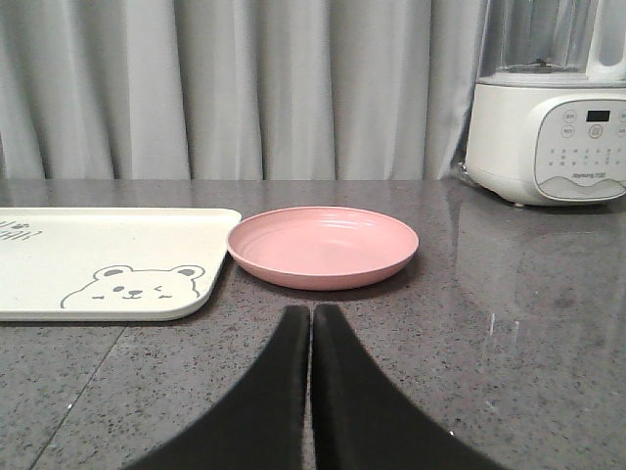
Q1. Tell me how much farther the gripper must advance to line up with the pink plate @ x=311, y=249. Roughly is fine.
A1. 38 centimeters in the pointing direction.

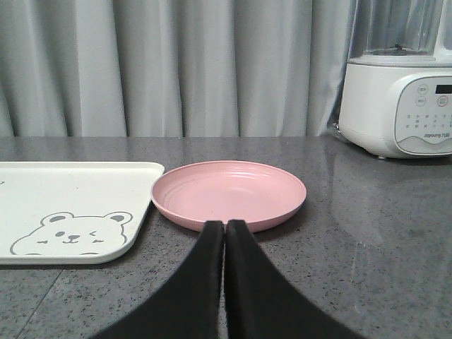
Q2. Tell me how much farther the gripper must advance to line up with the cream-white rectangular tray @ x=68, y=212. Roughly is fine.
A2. 28 centimeters in the pointing direction.

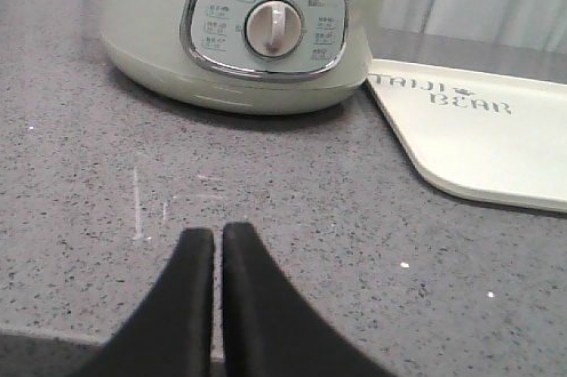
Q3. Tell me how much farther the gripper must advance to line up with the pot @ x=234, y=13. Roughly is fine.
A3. 29 centimeters in the pointing direction.

